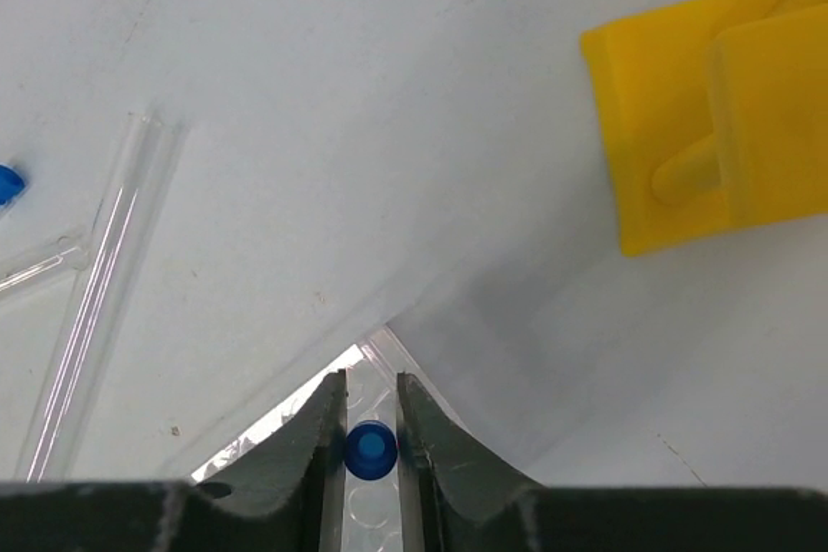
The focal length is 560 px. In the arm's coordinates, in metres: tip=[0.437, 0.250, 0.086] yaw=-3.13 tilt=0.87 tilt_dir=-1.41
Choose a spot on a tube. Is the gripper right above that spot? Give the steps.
Tube: at (128, 210)
Going straight down, the gripper lands at: (404, 359)
Gap right in the image ≈ -0.115 m
Gap up in the image ≈ 0.061 m
Image right, in the arm's axes = (cos(yaw), sin(yaw)) = (cos(-3.13), sin(-3.13)) = (-1.000, -0.012)
Image up, in the arm's axes = (-sin(yaw), cos(yaw)) = (0.012, -1.000)
Move = gap right × image right + gap up × image up = -0.115 × (-1.000, -0.012) + 0.061 × (0.012, -1.000) = (0.116, -0.060) m
Goal = tip + move = (0.437, 0.250) + (0.116, -0.060) = (0.553, 0.190) m
Length of the move = √(0.116² + (-0.060)²) = 0.131 m
Lined up (within 0.02 m)? 0.131 ≥ 0.02, so no
